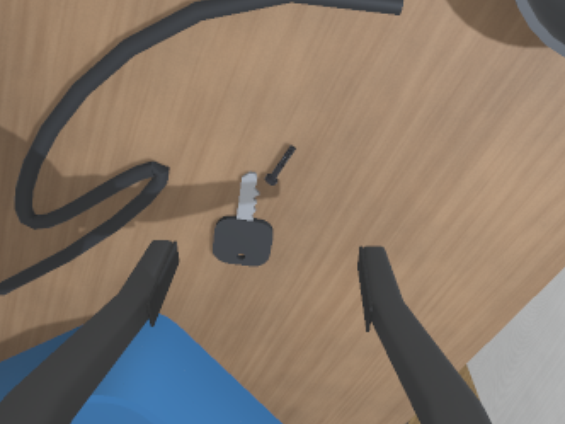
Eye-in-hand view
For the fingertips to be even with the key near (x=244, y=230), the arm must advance 0.05 meters.
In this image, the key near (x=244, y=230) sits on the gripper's left.
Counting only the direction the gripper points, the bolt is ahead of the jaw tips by 0.05 meters.
